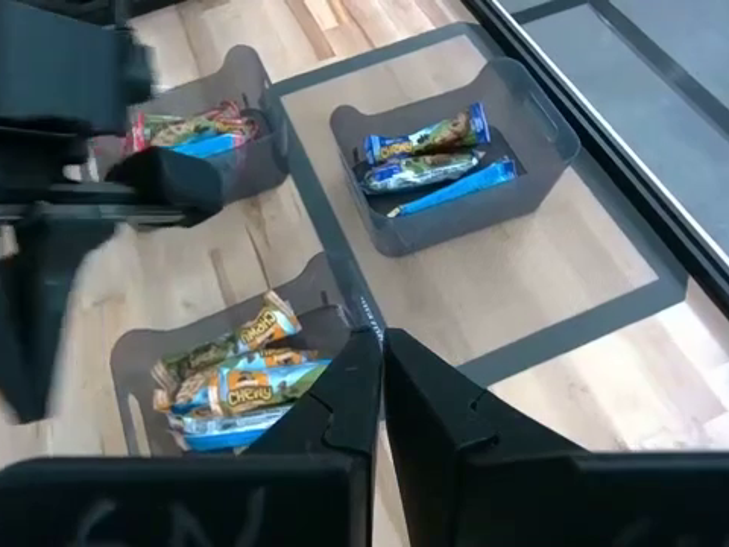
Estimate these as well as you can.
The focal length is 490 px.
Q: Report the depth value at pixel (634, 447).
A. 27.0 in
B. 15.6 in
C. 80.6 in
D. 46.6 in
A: B
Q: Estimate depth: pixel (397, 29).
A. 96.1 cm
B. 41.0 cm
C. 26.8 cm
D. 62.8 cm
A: D
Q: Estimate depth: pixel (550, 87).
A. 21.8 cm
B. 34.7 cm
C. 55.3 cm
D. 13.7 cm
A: C
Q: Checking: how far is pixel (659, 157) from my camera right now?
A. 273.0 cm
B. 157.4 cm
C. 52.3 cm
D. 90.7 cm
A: B
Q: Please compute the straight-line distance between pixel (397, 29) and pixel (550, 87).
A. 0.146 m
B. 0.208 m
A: B
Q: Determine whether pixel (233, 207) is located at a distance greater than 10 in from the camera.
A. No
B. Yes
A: B
